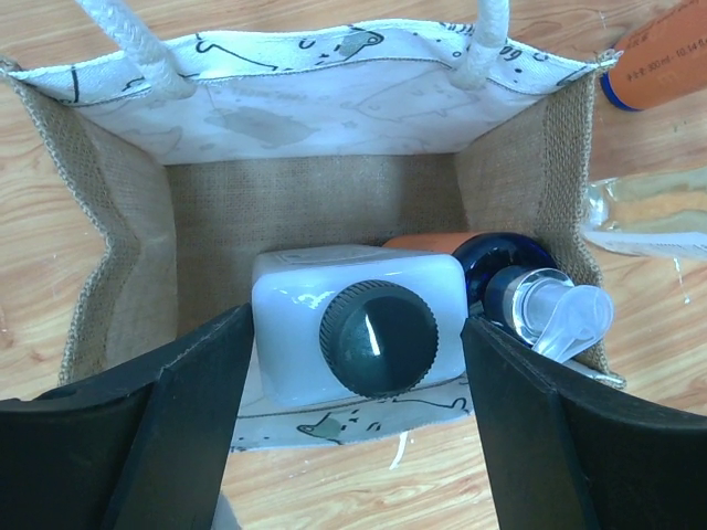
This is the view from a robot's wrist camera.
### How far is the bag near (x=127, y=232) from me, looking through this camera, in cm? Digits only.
17.6

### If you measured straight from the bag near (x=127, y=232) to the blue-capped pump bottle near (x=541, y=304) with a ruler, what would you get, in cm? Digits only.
16.1

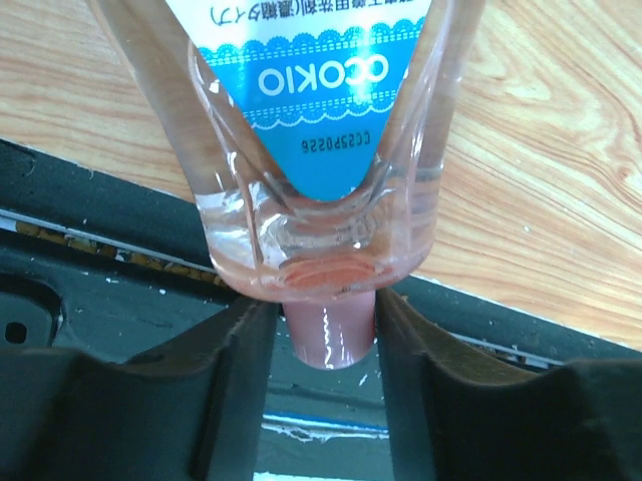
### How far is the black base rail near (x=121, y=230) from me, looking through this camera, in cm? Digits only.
14.3

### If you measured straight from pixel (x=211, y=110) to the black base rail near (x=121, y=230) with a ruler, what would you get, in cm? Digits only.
8.7

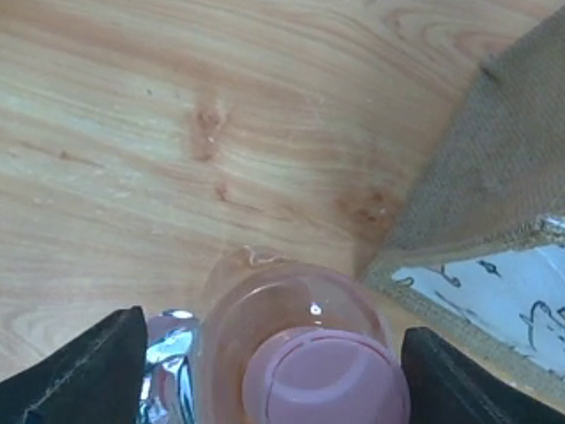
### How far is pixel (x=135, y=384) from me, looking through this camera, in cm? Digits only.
13.9

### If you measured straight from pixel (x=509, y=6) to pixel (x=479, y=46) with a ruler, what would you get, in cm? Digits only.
3.0

